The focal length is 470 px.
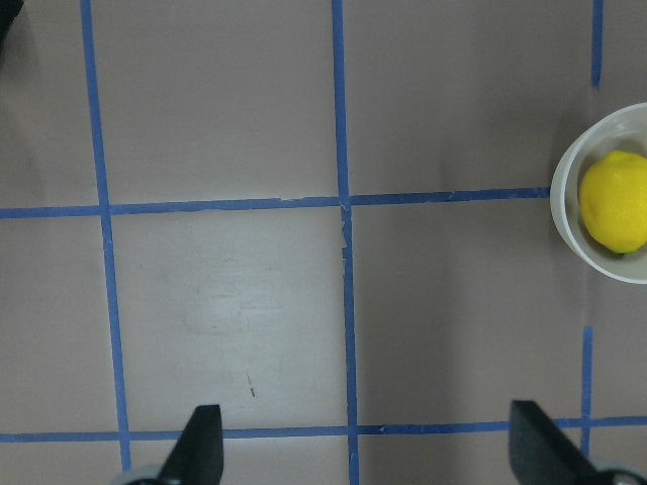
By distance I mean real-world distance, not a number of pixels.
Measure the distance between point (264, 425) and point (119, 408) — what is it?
0.501 feet

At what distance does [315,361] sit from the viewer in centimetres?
48.2

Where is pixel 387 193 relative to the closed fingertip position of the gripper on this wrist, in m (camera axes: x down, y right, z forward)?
(-0.108, 0.048, 0.301)

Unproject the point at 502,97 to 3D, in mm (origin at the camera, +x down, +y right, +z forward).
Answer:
(-141, 169, 448)

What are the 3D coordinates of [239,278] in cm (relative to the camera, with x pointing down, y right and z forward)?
(3.4, -8.8, 47.3)

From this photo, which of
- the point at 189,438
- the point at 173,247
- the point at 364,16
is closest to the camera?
the point at 189,438

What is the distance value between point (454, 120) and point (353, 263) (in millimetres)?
169

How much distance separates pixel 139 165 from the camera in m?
0.462

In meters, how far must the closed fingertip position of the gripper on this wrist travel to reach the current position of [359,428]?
0.356

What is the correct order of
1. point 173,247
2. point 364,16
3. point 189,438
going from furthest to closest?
point 173,247, point 364,16, point 189,438

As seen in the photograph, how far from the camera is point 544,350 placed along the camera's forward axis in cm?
47.6

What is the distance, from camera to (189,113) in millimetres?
455

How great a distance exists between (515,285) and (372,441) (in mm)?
217

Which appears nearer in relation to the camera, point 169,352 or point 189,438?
point 189,438

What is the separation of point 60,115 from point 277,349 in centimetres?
31.5

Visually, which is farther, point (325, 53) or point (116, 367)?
point (116, 367)

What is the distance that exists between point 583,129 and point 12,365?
624 mm

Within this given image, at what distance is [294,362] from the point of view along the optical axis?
0.482 meters

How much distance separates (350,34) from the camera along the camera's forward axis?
444 mm

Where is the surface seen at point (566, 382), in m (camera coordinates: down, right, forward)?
(0.141, 0.246, 0.479)

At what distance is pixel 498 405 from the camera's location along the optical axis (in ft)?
1.586

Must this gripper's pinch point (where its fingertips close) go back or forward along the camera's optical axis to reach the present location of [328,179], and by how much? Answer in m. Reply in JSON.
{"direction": "forward", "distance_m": 0.300}

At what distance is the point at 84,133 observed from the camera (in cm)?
46.0

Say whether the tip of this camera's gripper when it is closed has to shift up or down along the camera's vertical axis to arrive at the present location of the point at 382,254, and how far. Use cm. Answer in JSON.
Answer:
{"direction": "up", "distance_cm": 4.8}

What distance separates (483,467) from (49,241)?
50.4 cm

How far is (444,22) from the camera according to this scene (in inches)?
17.38

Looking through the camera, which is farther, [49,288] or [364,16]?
[49,288]
